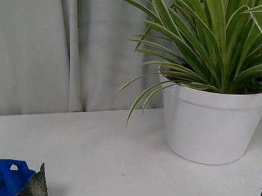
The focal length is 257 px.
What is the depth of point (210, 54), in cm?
36.6
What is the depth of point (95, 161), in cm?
42.3
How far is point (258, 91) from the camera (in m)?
0.37
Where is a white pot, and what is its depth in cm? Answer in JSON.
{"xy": [212, 121], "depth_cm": 35.8}
